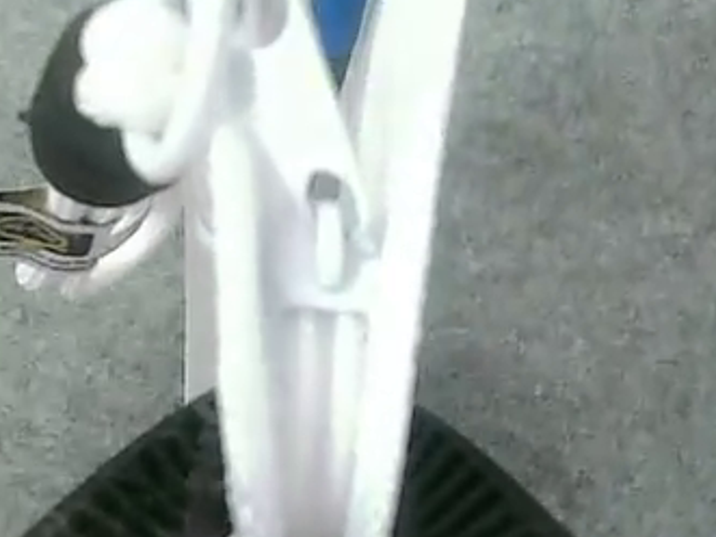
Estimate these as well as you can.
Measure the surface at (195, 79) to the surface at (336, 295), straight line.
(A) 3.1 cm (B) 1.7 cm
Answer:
(A)
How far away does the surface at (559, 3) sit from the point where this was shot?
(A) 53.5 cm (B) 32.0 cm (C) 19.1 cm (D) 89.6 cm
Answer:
(B)
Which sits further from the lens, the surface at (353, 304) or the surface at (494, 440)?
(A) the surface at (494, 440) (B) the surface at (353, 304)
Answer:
(A)
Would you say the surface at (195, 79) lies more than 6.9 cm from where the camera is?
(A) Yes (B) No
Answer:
(A)
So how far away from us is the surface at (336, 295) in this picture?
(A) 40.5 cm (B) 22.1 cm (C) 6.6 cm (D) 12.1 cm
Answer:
(D)
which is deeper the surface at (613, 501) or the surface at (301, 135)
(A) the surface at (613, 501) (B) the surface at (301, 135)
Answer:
(A)
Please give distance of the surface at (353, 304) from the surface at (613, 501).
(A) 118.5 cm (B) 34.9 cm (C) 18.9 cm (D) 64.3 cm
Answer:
(C)
